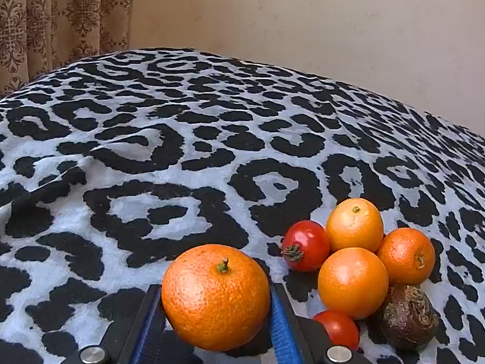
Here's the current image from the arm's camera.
If the large orange mandarin @ [214, 291] tows the dark brown fruit @ [408, 319] behind it, which way is the pair heading in the image, right or left?
Answer:
left
In a pixel editor, which arrow, right or left, would you hold to drag a marker placed on the dark brown fruit @ [408, 319] over to the large orange mandarin @ [214, 291]?
Answer:
left
